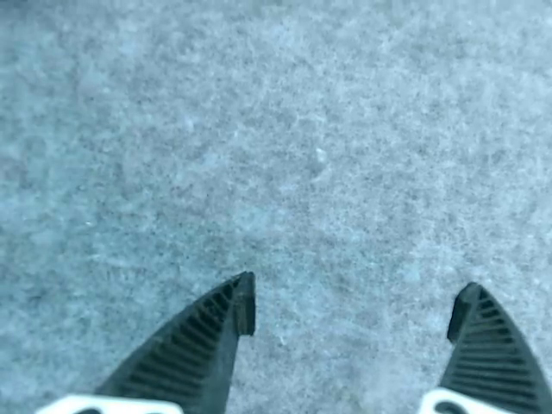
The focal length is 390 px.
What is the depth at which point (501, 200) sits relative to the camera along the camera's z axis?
5.77 inches

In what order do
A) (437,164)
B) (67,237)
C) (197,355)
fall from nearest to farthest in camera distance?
(197,355) → (67,237) → (437,164)

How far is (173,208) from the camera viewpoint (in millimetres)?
130

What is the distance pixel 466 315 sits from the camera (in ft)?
0.333

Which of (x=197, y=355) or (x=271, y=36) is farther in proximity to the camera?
(x=271, y=36)

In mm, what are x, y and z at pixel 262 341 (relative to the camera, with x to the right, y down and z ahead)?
(-7, 45, 129)

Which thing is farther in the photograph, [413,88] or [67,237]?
[413,88]

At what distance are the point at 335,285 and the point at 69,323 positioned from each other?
8.6 cm

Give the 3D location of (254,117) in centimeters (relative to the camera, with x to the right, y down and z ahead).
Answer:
(-1.1, -3.2, 13.7)

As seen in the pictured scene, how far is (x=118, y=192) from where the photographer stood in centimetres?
12.9

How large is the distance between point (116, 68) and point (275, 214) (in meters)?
0.074

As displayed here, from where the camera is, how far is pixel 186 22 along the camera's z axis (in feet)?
0.456

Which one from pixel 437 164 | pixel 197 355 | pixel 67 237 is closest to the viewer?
pixel 197 355

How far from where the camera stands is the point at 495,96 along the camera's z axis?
15.2 cm

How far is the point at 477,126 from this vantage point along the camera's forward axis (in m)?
0.149

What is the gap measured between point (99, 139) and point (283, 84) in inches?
2.58

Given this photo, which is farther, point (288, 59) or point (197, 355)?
point (288, 59)

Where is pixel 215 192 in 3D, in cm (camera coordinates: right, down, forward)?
(-2.4, -0.5, 13.3)

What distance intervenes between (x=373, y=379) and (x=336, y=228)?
0.172 ft

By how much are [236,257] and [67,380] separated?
0.063 metres

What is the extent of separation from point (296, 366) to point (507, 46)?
14.8 centimetres

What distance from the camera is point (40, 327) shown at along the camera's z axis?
12.1cm

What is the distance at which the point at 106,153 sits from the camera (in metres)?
0.130
